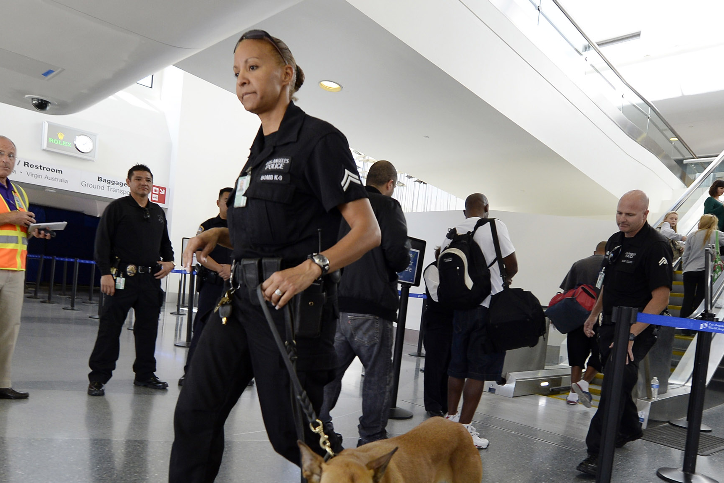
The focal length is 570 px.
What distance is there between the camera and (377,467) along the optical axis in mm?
1538

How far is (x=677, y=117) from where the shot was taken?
1825 cm

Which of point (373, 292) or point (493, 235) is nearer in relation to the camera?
point (373, 292)

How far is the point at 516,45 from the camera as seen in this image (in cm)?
887

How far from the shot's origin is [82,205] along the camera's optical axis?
17.5 metres

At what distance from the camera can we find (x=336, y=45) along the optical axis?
22.9ft

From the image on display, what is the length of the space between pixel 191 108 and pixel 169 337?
850cm

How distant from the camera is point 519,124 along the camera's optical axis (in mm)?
9105

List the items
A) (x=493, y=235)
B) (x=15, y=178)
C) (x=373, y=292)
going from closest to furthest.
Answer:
1. (x=373, y=292)
2. (x=493, y=235)
3. (x=15, y=178)

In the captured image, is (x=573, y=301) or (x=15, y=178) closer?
(x=573, y=301)

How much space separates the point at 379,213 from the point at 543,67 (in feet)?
23.8

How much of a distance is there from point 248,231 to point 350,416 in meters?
3.09

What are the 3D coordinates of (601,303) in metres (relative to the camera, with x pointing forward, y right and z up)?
(4.06, 1.81, -0.47)

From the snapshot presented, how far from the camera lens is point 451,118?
903 centimetres

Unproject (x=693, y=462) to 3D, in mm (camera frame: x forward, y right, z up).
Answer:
(3354, 2168, -1445)

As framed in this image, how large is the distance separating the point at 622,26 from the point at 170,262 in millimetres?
16445

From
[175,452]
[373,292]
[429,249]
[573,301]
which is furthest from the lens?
[429,249]

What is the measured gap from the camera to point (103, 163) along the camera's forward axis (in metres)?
15.4

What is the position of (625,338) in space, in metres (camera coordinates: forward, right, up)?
(3.00, 1.48, -0.55)

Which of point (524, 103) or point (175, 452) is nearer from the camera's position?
point (175, 452)

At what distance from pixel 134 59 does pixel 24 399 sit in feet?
9.24

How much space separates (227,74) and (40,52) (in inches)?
115

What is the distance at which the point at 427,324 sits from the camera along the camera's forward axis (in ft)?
13.8
